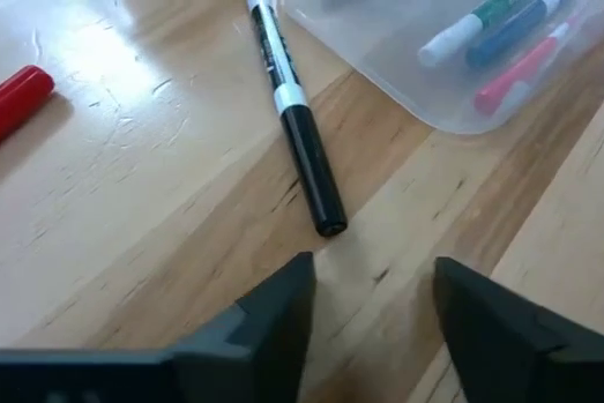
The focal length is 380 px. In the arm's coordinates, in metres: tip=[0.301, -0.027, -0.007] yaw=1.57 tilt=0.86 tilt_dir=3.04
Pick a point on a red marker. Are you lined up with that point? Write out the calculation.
Red marker: at (8, 105)
Spot straight below the gripper: (380, 277)
Gap right in the picture ~ -0.121 m
Gap up in the picture ~ 0.052 m
Picture right, in the arm's axes = (cos(yaw), sin(yaw)) = (cos(1.57), sin(1.57)) = (0.001, 1.000)
Picture up, in the arm's axes = (-sin(yaw), cos(yaw)) = (-1.000, 0.001)
Move = gap right * picture right + gap up * picture up = -0.121 * (0.001, 1.000) + 0.052 * (-1.000, 0.001) = (-0.052, -0.121) m
Goal = tip + move = (0.301, -0.027) + (-0.052, -0.121) = (0.249, -0.148) m
Distance to move = sqrt((-0.052)**2 + (-0.121)**2) = 0.132 m
Lined up (within 0.02 m)? 0.132 >= 0.02, so no
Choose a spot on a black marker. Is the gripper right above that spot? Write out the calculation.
Black marker: at (298, 120)
Spot straight below the gripper: (380, 277)
Gap right in the picture ~ -0.027 m
Gap up in the picture ~ 0.050 m
Picture right, in the arm's axes = (cos(yaw), sin(yaw)) = (cos(1.57), sin(1.57)) = (0.001, 1.000)
Picture up, in the arm's axes = (-sin(yaw), cos(yaw)) = (-1.000, 0.001)
Move = gap right * picture right + gap up * picture up = -0.027 * (0.001, 1.000) + 0.050 * (-1.000, 0.001) = (-0.050, -0.027) m
Goal = tip + move = (0.301, -0.027) + (-0.050, -0.027) = (0.251, -0.054) m
Distance to move = sqrt((-0.050)**2 + (-0.027)**2) = 0.057 m
Lined up (within 0.02 m)? 0.057 >= 0.02, so no
